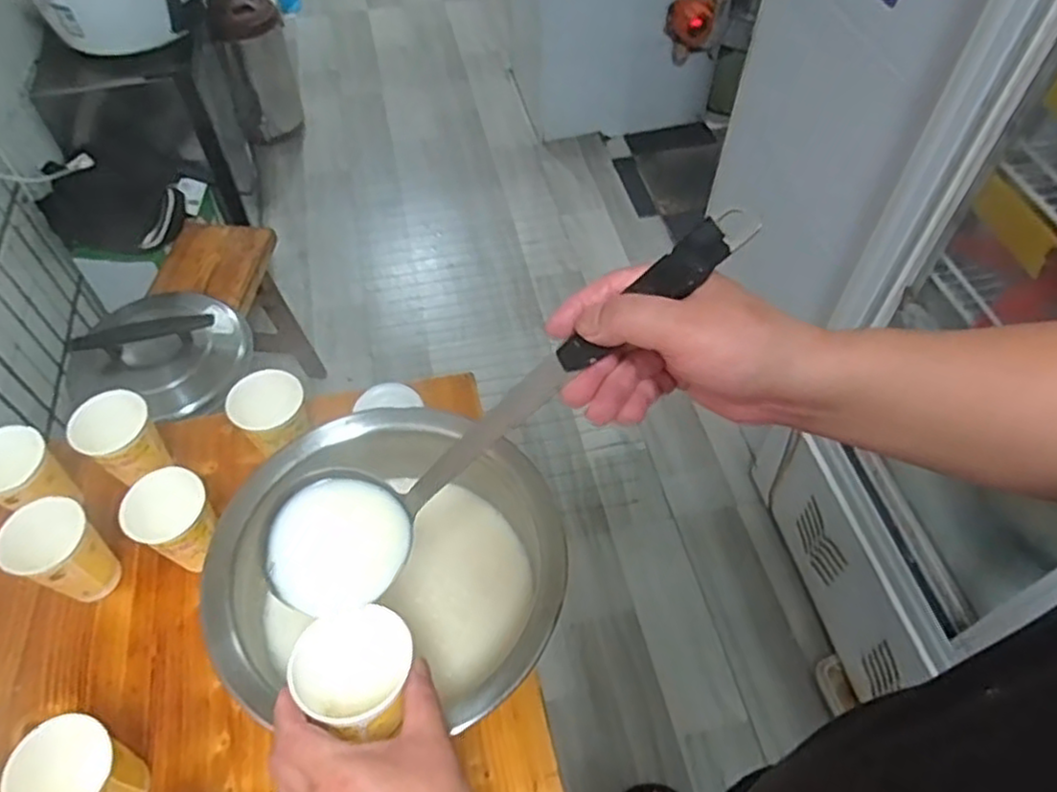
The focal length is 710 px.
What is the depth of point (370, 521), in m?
0.368
